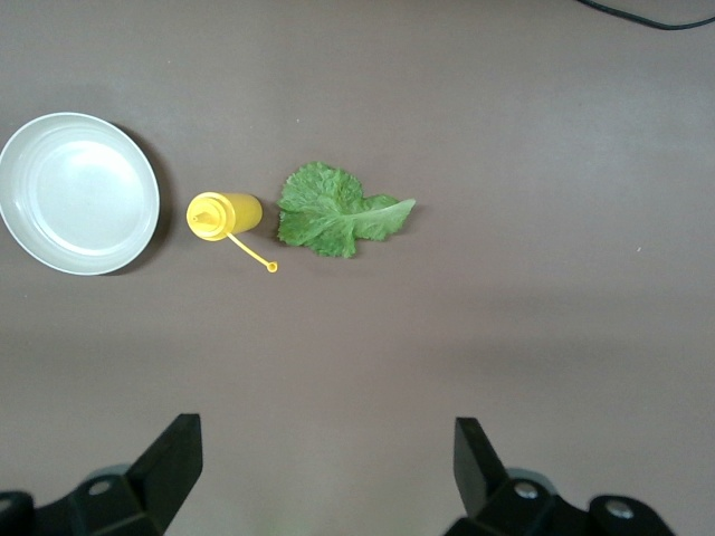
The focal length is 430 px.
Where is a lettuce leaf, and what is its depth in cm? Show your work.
Location: (335, 212)
Edges: (281, 195), (392, 234)
Apparent size = √((392 - 281)² + (234 - 195)²) = 118 px
Actual size ≈ 14.9 cm
Distance from the camera = focal length · actual size / apparent size = 430 · 14.9 / 118 = 54.3 cm
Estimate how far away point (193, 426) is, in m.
0.143
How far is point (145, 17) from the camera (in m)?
0.516
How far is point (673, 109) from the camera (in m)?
0.543
